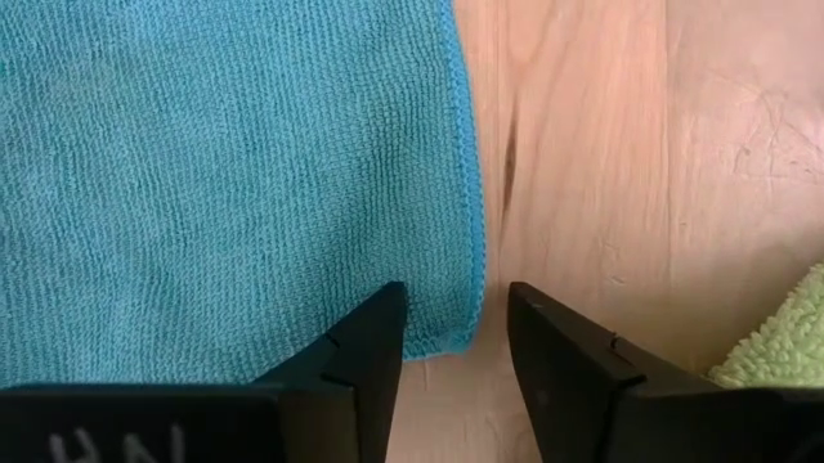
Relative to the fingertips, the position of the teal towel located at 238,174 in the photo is higher.
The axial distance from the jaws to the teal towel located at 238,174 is 0.006 meters.
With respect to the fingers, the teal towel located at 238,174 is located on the left.
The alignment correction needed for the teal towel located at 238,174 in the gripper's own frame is 0.054 meters left and 0.034 meters up.
